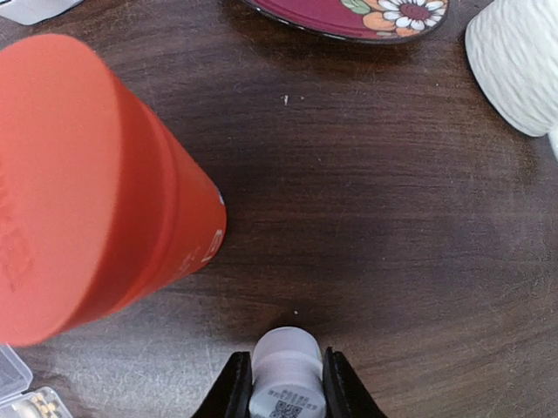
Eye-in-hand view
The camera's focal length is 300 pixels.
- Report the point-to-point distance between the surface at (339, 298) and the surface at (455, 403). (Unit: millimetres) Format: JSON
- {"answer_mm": 115}
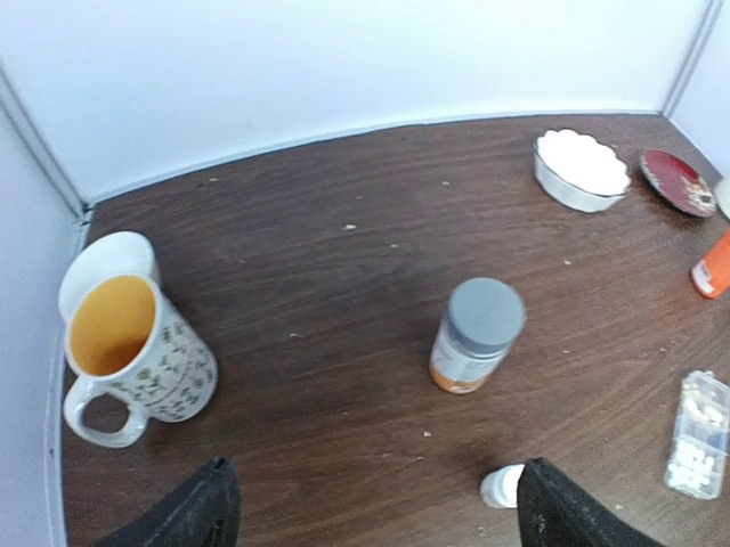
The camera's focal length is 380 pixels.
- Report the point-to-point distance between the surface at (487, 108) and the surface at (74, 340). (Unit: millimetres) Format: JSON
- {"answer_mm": 636}
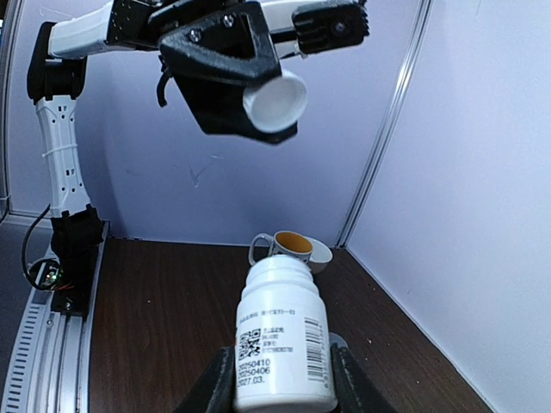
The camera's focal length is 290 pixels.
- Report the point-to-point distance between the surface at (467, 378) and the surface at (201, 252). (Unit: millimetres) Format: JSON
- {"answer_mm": 710}
